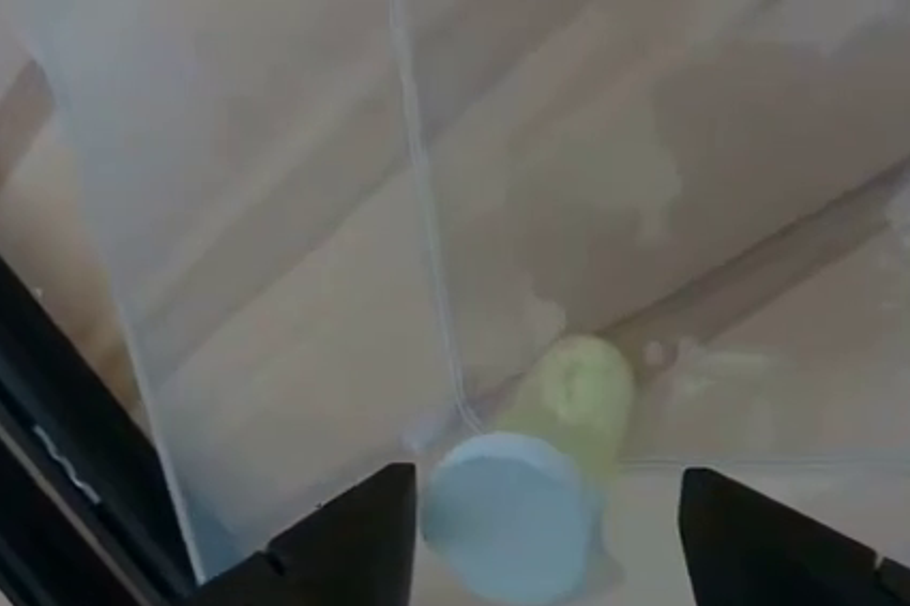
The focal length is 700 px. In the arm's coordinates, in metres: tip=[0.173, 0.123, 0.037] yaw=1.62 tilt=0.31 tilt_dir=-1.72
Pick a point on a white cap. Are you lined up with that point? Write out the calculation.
White cap: at (504, 519)
Spot straight below the gripper: (562, 507)
Offset right in the image ≈ -0.007 m
Offset up in the image ≈ 0.000 m
Image right, in the arm's axes = (cos(yaw), sin(yaw)) = (cos(1.62), sin(1.62)) = (-0.049, 0.999)
Image up, in the arm's axes = (-sin(yaw), cos(yaw)) = (-0.999, -0.049)
Move = offset right · image right + offset up · image up = -0.007 · (-0.049, 0.999) + 0.000 · (-0.999, -0.049) = (0.000, -0.007) m
New position = tip + move = (0.173, 0.123) + (0.000, -0.007) = (0.173, 0.116) m
Distance to move = √(0.000² + (-0.007)²) = 0.007 m
Lined up (within 0.02 m)? 0.007 < 0.02, so yes
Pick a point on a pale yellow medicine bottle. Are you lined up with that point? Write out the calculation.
Pale yellow medicine bottle: at (572, 401)
Spot straight below the gripper: (562, 507)
Offset right in the image ≈ -0.004 m
Offset up in the image ≈ 0.010 m
Image right, in the arm's axes = (cos(yaw), sin(yaw)) = (cos(1.62), sin(1.62)) = (-0.049, 0.999)
Image up, in the arm's axes = (-sin(yaw), cos(yaw)) = (-0.999, -0.049)
Move = offset right · image right + offset up · image up = -0.004 · (-0.049, 0.999) + 0.010 · (-0.999, -0.049) = (-0.010, -0.004) m
New position = tip + move = (0.173, 0.123) + (-0.010, -0.004) = (0.163, 0.119) m
Distance to move = √((-0.010)² + (-0.004)²) = 0.011 m
Lined up (within 0.02 m)? 0.011 < 0.02, so yes
